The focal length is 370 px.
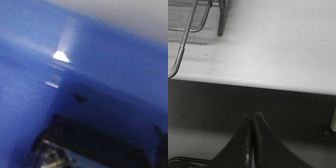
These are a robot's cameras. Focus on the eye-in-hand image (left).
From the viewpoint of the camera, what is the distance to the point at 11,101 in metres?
0.126

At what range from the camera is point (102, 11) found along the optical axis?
0.122 metres

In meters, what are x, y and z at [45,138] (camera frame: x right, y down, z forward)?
(-0.010, 0.015, 0.099)

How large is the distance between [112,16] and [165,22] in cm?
1.6

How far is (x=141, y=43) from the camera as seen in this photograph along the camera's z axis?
0.106 meters

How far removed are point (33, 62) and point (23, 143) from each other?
30 mm

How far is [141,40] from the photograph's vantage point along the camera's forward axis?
10.6 centimetres

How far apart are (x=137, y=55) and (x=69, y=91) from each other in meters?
0.027

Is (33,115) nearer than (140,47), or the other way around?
(140,47)

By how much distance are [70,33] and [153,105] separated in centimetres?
3.2

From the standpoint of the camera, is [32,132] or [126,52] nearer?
[126,52]

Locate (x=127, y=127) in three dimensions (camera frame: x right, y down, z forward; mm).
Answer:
(14, 14, 125)

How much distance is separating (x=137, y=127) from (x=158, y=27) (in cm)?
3.3

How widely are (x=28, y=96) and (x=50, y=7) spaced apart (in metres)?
0.034

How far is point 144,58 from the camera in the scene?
0.107 metres

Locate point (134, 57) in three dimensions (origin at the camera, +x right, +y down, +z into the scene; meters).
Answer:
(0.014, -0.007, 0.107)

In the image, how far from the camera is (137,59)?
0.107 m

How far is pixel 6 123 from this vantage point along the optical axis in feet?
0.418

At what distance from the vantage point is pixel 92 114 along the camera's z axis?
125mm

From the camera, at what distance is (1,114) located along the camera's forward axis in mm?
127
